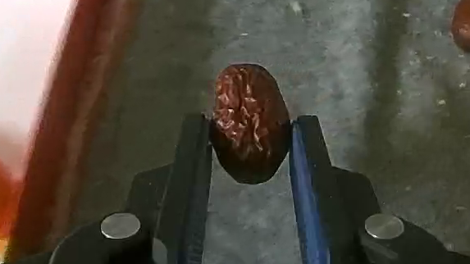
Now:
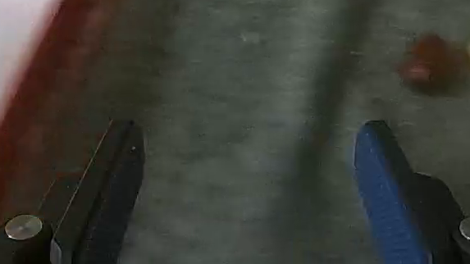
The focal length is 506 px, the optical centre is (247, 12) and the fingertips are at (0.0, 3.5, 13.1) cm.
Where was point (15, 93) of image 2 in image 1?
[48, 89]
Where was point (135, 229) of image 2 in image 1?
[211, 224]
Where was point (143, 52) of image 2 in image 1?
[183, 29]
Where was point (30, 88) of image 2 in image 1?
[65, 81]
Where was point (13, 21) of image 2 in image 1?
[31, 7]
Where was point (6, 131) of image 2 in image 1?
[46, 132]
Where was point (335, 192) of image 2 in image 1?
[407, 162]
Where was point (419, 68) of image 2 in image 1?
[467, 26]
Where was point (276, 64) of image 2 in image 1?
[325, 32]
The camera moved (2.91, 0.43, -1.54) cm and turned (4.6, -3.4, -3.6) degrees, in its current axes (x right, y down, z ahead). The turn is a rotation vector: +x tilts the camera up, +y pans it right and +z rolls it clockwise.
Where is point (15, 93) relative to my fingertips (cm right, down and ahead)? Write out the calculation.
Match in image 1: (48, 89)
Lens distortion: too large to triangulate
Estimated depth ≈ 16.3 cm
Right of the camera ≈ -8.2 cm
Down from the camera ≈ 2.9 cm
From the fingertips = (right, down, depth) − fingertips = (-8.2, 2.9, 16.3) − (0.0, 3.5, 13.1) = (-8.2, -0.6, 3.2) cm
If I closed now, would that point be between the fingertips? no
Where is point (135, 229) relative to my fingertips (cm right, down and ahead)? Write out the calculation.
Match in image 1: (211, 224)
Lens distortion: noticeable, but triangulation still works here
Corrected for the turn = (211, 224) rotated by (-4.6, 3.4, 3.6) degrees = (225, 271)
Shift in x = 225 − 135 = 90 px
Pixels from centre = 225 − 247 = -22 px
Depth = (focal length × move right − pixels from centre × move ahead) / shift = (506 × 2.91 − (-22) × (-1.54)) / 90 = (1472.46 − 33.88) / 90 = 1438.58 / 90 = 16.0 cm
Right of the camera ≈ -3.9 cm
Down from the camera ≈ 7.5 cm
From the fingertips = (right, down, depth) − fingertips = (-3.9, 7.5, 16.0) − (0.0, 3.5, 13.1) = (-3.9, 4.0, 2.9) cm
If I closed now, would that point be between the fingertips? no
